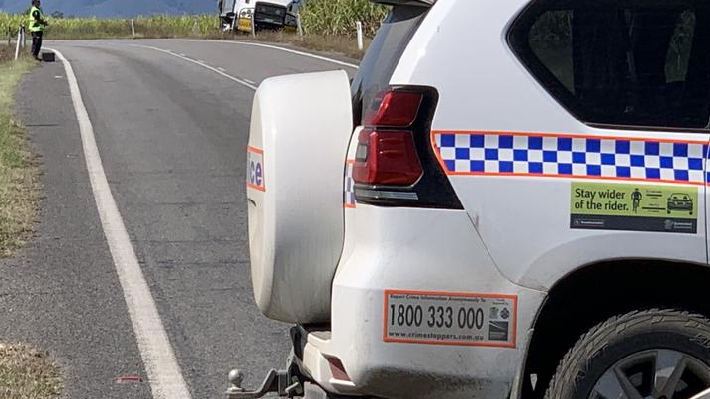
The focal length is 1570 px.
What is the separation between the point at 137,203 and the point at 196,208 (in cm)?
59

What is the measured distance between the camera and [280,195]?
5.21 m

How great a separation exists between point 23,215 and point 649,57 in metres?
8.93

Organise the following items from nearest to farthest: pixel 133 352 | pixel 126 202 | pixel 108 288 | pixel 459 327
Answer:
pixel 459 327, pixel 133 352, pixel 108 288, pixel 126 202

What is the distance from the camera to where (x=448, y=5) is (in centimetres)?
513

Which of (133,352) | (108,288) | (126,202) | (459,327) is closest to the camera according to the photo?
(459,327)

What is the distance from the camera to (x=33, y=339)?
28.0ft

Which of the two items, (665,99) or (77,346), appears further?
(77,346)

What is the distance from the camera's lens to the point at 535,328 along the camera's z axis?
5121 mm

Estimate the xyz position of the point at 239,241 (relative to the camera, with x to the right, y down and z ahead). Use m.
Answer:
(-0.89, 0.33, 12.16)

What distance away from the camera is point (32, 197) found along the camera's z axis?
14.4 meters

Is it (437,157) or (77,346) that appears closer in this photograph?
(437,157)

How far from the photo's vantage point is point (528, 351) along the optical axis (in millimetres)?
5098

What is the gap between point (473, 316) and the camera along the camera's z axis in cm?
501

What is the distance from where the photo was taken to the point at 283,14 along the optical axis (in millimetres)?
60074

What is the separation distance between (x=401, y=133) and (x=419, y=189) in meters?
0.19

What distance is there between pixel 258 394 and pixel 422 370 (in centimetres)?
86

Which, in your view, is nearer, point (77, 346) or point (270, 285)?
point (270, 285)

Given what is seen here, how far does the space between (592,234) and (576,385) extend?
1.66 feet

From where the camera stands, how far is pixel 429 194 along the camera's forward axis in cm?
498

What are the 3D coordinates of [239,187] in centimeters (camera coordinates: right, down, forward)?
(-113, -12, 1544)

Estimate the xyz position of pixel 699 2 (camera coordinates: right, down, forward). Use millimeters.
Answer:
(1136, -651, 5211)

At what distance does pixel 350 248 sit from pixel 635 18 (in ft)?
3.93
